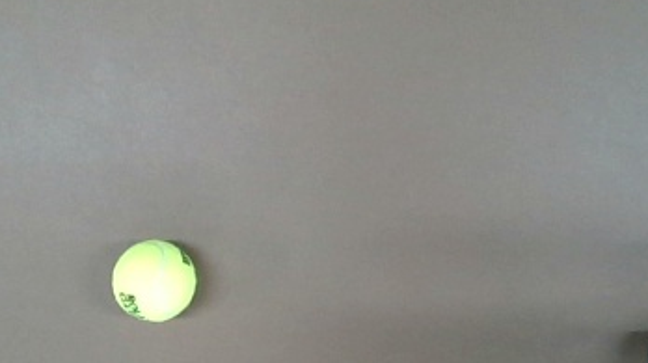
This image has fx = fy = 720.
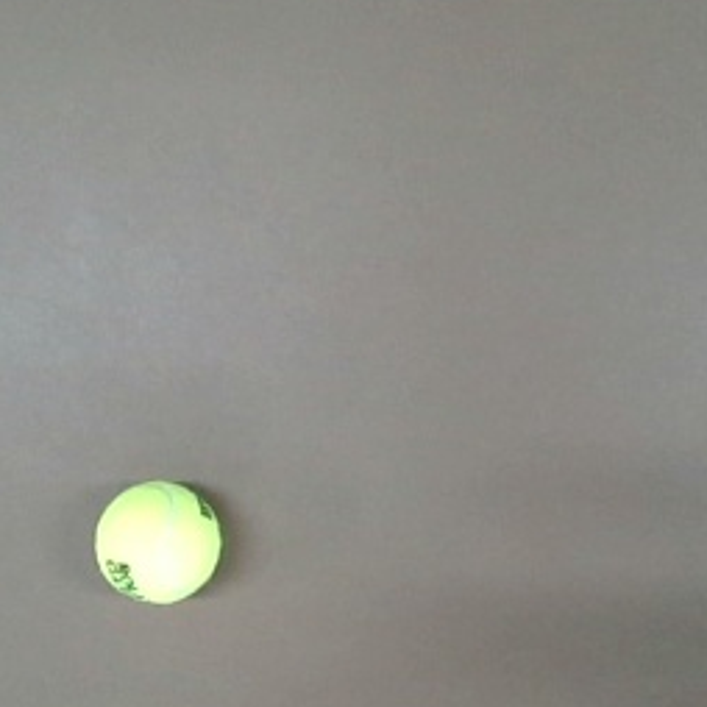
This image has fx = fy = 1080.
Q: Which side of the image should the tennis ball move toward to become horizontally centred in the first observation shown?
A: right
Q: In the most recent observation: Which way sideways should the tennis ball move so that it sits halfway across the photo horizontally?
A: right
